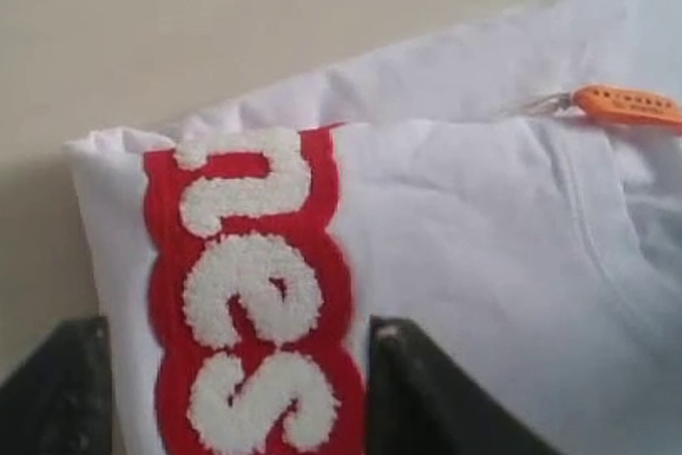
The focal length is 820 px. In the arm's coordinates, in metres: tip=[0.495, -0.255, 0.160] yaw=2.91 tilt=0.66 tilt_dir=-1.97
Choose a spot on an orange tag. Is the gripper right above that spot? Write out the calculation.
Orange tag: pixel (627, 106)
Going straight down, the gripper lands at: (174, 392)
Error right in the picture ≈ 0.170 m
Error up in the picture ≈ 0.107 m
Picture right, in the arm's axes = (cos(yaw), sin(yaw)) = (cos(2.91), sin(2.91)) = (-0.973, 0.230)
Picture up, in the arm's axes = (-sin(yaw), cos(yaw)) = (-0.230, -0.973)
Move = error right × picture right + error up × picture up = 0.170 × (-0.973, 0.230) + 0.107 × (-0.230, -0.973) = (-0.190, -0.065) m
Target = tip + move = (0.495, -0.255) + (-0.190, -0.065) = (0.305, -0.320) m
Length of the move = √((-0.190)² + (-0.065)²) = 0.201 m
Lined up (within 0.02 m)? 0.201 ≥ 0.02, so no
